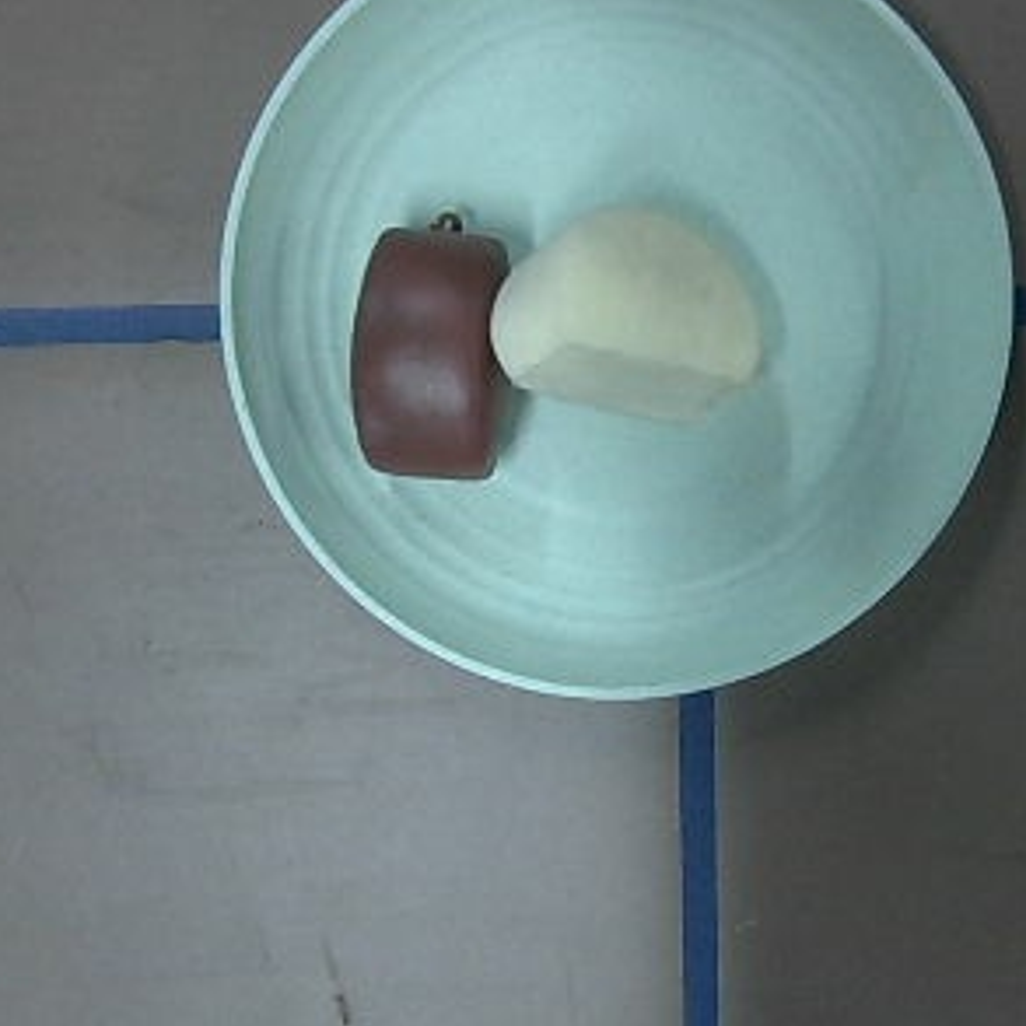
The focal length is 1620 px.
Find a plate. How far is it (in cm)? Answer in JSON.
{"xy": [576, 57], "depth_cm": 42.0}
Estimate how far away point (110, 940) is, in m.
0.464
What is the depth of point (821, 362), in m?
0.433
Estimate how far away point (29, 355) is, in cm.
43.8
